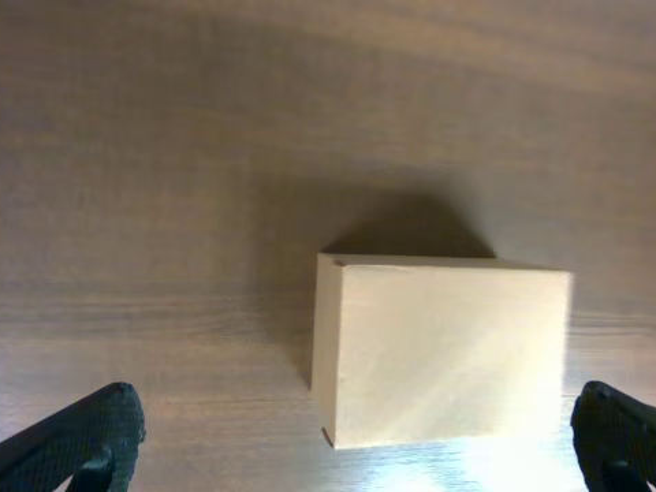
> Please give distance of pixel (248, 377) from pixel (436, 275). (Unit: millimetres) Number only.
198
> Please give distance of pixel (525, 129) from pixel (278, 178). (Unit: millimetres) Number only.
259
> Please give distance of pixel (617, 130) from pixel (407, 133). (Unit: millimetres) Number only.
250
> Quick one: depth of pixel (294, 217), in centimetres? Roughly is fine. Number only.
40
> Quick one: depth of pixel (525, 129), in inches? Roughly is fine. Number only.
17
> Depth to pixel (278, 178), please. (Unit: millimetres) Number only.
398
